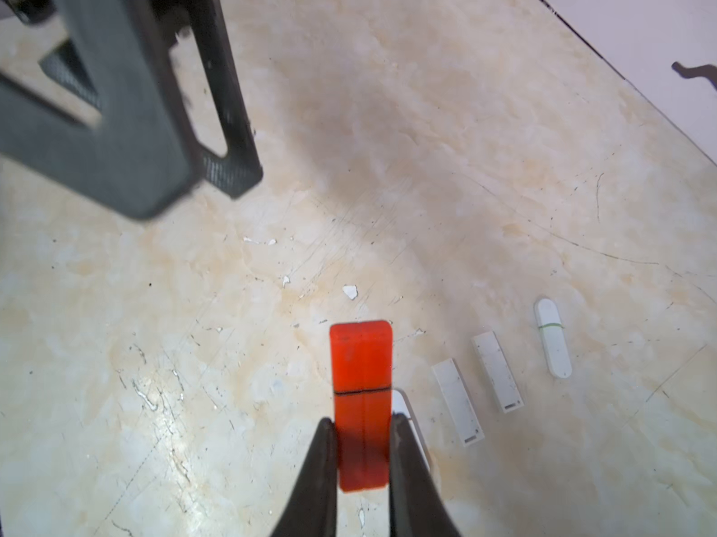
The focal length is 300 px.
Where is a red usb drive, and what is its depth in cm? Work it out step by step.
Pixel: (360, 374)
Opposite edges: (360, 323), (369, 488)
Span in the image = sqrt((369 - 360)^2 + (488 - 323)^2) = 165 px
Real span: about 5.0 cm
Depth = focal length * real span / span in the image = 300 * 5.0 / 165 = 9.1 cm
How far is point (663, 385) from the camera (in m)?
0.253
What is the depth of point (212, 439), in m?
0.213
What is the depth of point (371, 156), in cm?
31.1
